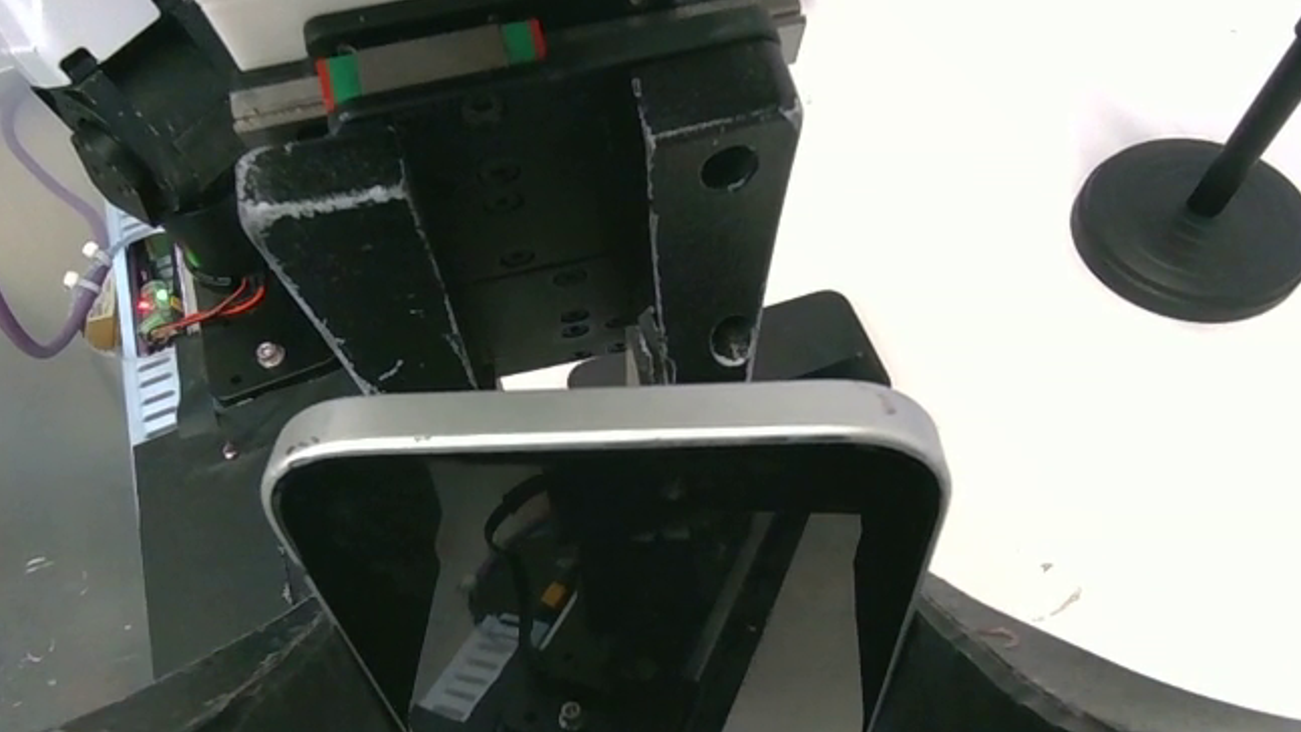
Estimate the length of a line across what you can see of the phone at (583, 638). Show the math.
Real size ~ 6.8 cm
Edge pixels: (353, 646), (904, 629)
Size in pixels = sqrt((904 - 353)**2 + (646 - 629)**2) = 551 px
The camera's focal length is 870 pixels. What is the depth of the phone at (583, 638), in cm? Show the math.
Distance from the camera = focal length * real size / size in pixels = 870 * 6.8 / 551 = 10.7 cm
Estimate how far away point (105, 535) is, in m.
0.426
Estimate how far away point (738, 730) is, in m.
0.128
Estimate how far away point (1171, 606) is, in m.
0.362
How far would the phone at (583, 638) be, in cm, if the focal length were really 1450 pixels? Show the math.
Distance from the camera = focal length * real size / size in pixels = 1450 * 6.8 / 551 = 17.9 cm
